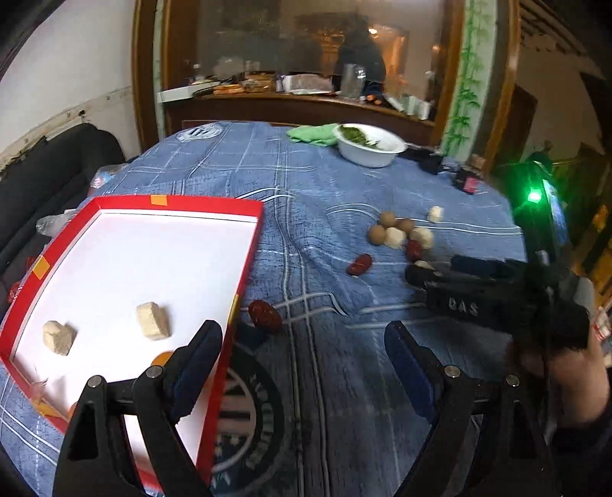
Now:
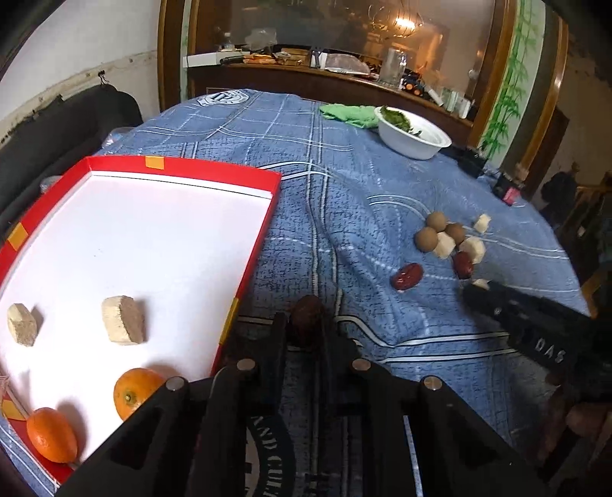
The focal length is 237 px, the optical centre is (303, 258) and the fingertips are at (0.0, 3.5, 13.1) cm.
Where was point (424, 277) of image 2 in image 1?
[375, 264]
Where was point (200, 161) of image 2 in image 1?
[197, 197]
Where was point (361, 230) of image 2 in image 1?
[317, 233]
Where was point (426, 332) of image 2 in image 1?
[375, 302]
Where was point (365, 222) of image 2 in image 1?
[320, 227]
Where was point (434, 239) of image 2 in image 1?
[382, 234]
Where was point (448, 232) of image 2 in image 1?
[398, 226]
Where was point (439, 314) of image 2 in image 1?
[386, 289]
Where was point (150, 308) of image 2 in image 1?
[170, 312]
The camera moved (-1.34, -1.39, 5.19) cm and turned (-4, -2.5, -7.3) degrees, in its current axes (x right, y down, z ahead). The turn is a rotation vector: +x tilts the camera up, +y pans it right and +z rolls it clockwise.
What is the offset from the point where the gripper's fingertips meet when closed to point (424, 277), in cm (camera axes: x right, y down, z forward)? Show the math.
Match in image 1: (375, 264)
Lens distortion: too large to triangulate
Depth by eye ≈ 16.3 cm
Right of the camera ≈ 9.2 cm
Down from the camera ≈ 1.4 cm
From the fingertips = (right, down, depth) − fingertips = (9.2, 1.4, 16.3) − (0.0, 3.5, 13.1) = (9.2, -2.1, 3.2) cm
Between the fingers? no
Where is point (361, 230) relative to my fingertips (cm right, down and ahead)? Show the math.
Match in image 1: (317, 233)
Lens distortion: small
Corrected for the turn = (317, 233) rotated by (4, 2.5, 7.3) degrees = (332, 219)
Disparity in x = 332 − 361 = -29 px
Pixels from centre = 332 − 303 = 29 px
Depth = (focal length × move right − pixels from centre × move ahead) ÷ disparity = (237 × (-1.34) − 29 × 5.19) ÷ (-29) = (-317.58 − 150.51) ÷ (-29) = -468.09 ÷ (-29) = 16.1 cm
Right of the camera ≈ 4.1 cm
Down from the camera ≈ -2.0 cm
From the fingertips = (right, down, depth) − fingertips = (4.1, -2.0, 16.1) − (0.0, 3.5, 13.1) = (4.1, -5.5, 3.0) cm
Between the fingers? no
